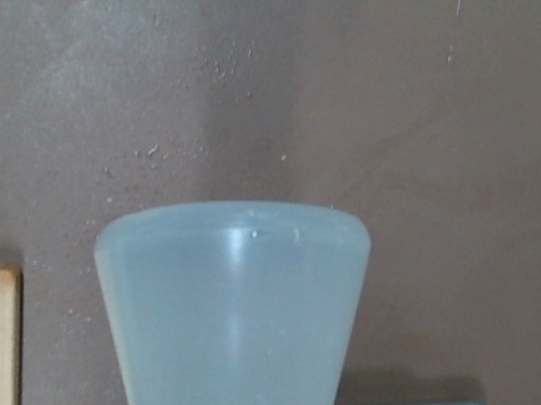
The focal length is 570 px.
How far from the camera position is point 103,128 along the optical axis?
32.0cm

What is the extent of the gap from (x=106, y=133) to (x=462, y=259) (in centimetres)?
23.6

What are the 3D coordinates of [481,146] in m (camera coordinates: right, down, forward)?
(0.137, -0.036, 0.370)

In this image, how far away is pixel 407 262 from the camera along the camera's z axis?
1.198 ft

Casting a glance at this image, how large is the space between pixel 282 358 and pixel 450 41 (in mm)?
299

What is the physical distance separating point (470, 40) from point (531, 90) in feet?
0.179

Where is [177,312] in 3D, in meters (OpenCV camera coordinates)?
(-0.019, 0.023, 0.115)

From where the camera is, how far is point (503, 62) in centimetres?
36.9

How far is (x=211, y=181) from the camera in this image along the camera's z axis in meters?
0.335

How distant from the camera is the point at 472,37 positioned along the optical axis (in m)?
0.363

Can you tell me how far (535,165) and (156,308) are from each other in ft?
1.099

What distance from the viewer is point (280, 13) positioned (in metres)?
0.336

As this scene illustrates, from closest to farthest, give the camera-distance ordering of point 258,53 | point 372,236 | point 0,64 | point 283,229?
point 283,229, point 0,64, point 258,53, point 372,236

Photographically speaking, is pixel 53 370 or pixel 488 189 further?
pixel 488 189

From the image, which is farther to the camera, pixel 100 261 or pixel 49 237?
pixel 49 237

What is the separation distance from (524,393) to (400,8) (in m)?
0.278

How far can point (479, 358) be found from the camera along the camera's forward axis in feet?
1.256

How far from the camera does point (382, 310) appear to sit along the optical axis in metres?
0.364

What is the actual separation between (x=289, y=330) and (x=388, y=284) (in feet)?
0.854

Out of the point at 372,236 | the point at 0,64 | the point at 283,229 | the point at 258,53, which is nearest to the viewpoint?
the point at 283,229

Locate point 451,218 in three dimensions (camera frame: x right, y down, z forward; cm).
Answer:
(11.9, 1.1, 37.0)

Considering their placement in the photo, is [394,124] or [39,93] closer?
[39,93]

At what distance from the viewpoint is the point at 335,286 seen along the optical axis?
120mm
